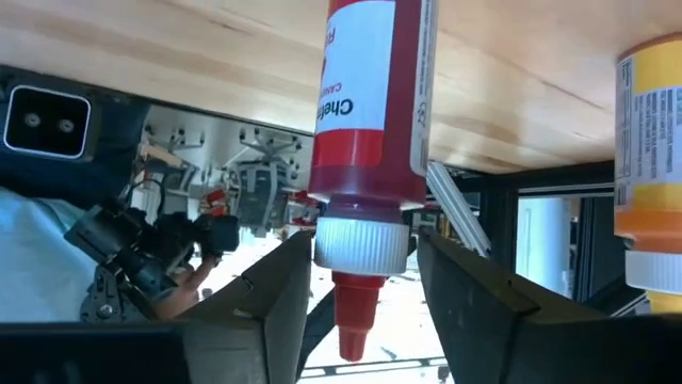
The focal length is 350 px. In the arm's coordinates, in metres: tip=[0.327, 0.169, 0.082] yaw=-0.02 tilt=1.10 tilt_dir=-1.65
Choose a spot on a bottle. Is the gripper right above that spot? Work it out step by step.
Bottle: at (367, 160)
Where the gripper would land: above the image
Error right in the image: about -0.006 m
Error up in the image: about 0.021 m, after correcting for the viewing angle (in raw pixels, the point is below the landing spot)
Image right, in the arm's axes = (cos(yaw), sin(yaw)) = (cos(-0.02), sin(-0.02)) = (1.000, -0.020)
Image up, in the arm's axes = (-sin(yaw), cos(yaw)) = (0.020, 1.000)
Move = error right * image right + error up * image up = -0.006 * (1.000, -0.020) + 0.021 * (0.020, 1.000) = (-0.006, 0.021) m
Target = tip + move = (0.327, 0.169) + (-0.006, 0.021) = (0.321, 0.190) m
Distance to move = sqrt((-0.006)^2 + 0.021^2) = 0.022 m
Lined up (within 0.02 m)? 0.022 >= 0.02, so no
